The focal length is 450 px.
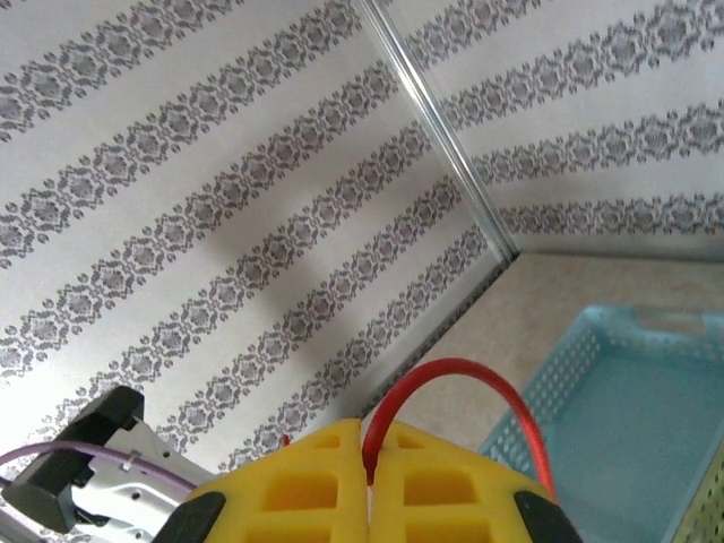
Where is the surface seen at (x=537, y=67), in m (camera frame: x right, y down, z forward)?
(0.272, -0.324, 0.684)

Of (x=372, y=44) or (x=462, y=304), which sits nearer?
(x=372, y=44)

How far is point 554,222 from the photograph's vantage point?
0.883 m

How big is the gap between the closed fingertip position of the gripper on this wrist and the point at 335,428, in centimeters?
1.2

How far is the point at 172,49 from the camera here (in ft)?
2.302

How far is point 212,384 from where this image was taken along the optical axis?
783 mm

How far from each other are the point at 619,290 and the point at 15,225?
0.931 meters

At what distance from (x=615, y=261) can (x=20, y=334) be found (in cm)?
97.2

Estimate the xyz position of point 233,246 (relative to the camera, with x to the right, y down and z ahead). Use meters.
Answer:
(-0.225, -0.053, 0.777)

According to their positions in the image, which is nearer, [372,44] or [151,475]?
[151,475]

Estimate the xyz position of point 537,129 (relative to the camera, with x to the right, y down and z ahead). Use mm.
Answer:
(302, -253, 762)

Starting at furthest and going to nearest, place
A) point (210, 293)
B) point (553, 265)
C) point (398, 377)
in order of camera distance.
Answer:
point (398, 377), point (553, 265), point (210, 293)

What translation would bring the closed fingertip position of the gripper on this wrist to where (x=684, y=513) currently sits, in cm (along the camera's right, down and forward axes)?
(26.1, 15.7, 26.5)

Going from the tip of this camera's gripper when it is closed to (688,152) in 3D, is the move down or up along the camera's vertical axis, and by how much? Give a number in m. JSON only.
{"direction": "up", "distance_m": 0.205}

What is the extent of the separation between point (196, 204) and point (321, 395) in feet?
1.409

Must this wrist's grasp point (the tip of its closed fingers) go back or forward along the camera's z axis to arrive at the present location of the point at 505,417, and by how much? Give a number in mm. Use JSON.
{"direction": "forward", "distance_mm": 447}

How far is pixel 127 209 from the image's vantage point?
698 mm

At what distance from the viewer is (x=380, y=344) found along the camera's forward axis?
930 mm

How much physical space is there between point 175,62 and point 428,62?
0.451m

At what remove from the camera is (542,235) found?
93.3 centimetres

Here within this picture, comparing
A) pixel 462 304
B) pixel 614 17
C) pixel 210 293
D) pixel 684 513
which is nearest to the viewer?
pixel 684 513

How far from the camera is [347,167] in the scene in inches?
33.76

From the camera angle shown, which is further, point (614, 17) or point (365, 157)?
point (365, 157)

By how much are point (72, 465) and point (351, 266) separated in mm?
615

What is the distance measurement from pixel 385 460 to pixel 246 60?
0.814m

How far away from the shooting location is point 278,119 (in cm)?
78.9

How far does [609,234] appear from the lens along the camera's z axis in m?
0.798
